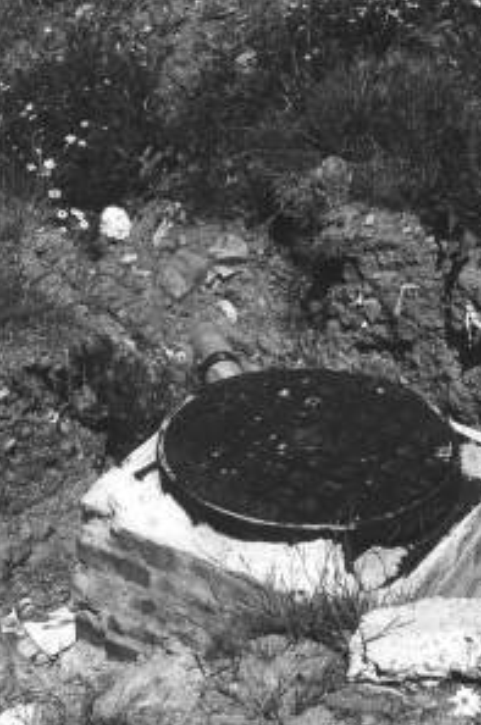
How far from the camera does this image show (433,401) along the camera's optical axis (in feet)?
15.4

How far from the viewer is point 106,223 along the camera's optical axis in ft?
17.5

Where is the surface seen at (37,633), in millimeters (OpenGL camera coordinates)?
(-515, -685, -3597)

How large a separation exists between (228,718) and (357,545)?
1.67 ft

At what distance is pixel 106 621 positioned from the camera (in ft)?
11.3

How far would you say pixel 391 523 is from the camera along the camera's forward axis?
3.24 m

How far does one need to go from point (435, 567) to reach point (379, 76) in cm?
299

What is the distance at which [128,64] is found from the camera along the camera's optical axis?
611 cm

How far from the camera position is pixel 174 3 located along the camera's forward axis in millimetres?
6973

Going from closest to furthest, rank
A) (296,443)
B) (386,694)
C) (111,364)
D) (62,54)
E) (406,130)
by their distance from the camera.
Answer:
1. (386,694)
2. (296,443)
3. (111,364)
4. (406,130)
5. (62,54)

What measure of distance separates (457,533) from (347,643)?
444 mm

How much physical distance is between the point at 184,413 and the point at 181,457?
24 cm

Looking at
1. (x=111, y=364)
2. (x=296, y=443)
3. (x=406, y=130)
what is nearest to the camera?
(x=296, y=443)

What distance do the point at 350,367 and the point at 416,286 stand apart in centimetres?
37

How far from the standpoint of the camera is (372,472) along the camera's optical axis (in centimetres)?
339

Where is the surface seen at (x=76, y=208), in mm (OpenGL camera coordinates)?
(-639, 600, -5435)

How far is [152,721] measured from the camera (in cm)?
304

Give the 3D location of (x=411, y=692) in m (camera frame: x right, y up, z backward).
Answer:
(0.34, -0.66, -2.93)

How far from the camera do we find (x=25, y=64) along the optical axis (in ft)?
21.0

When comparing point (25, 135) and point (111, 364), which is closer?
point (111, 364)

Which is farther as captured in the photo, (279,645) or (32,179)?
(32,179)

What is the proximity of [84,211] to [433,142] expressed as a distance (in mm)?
1360

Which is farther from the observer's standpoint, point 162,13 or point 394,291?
point 162,13
